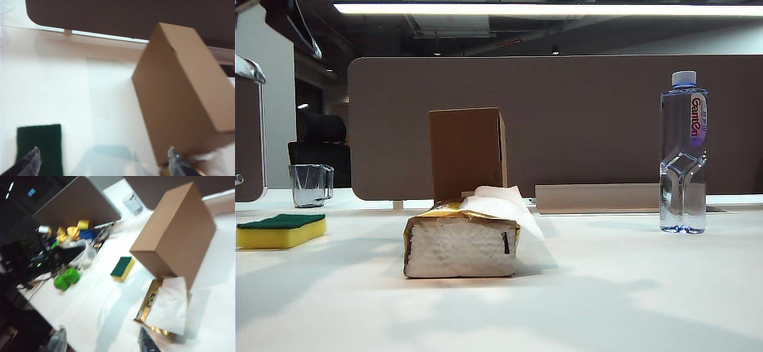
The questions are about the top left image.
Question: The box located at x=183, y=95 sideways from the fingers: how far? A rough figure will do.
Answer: Maybe 11 cm right.

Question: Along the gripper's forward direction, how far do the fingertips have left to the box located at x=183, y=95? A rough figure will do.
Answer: The box located at x=183, y=95: 17 cm.

